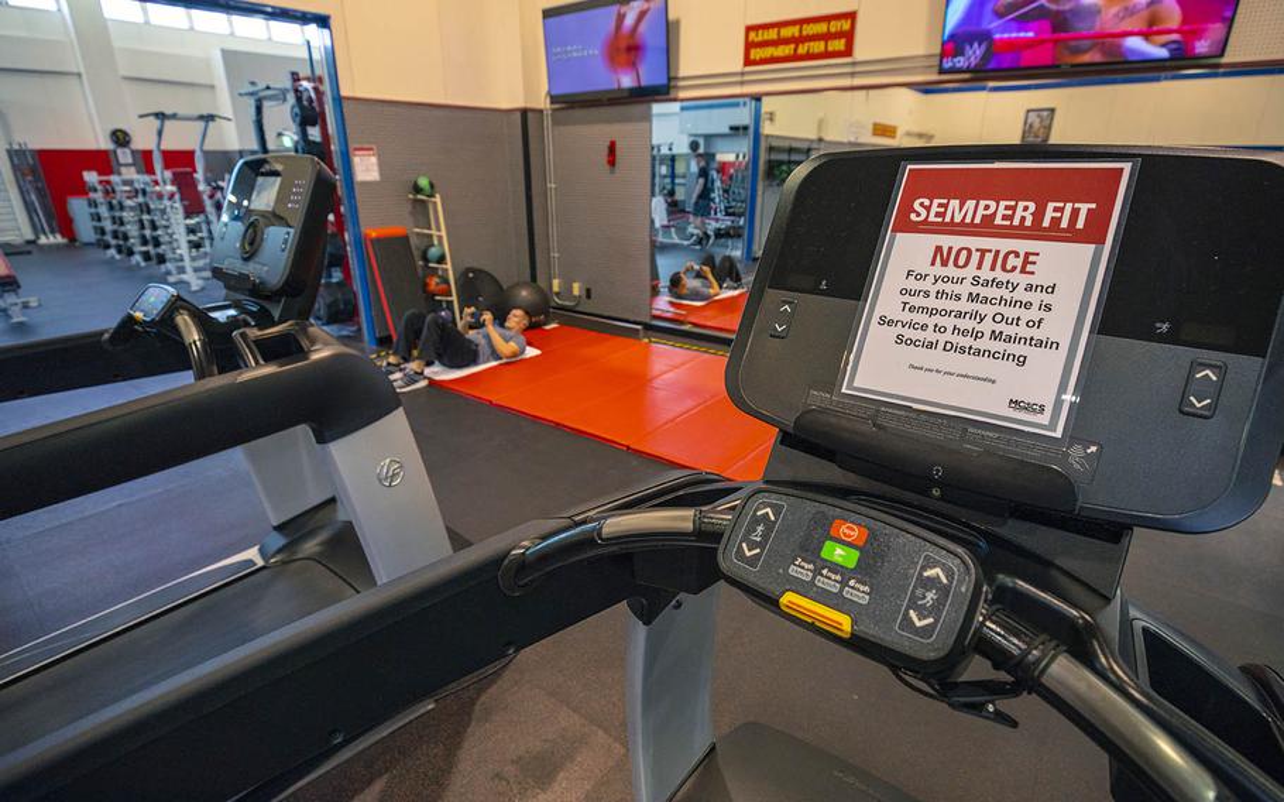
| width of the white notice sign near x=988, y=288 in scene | 8.5 inches. |
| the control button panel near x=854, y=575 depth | 23.6 inches. |
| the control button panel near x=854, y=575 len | 8.2 inches. |
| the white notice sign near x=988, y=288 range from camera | 26.4 inches. |
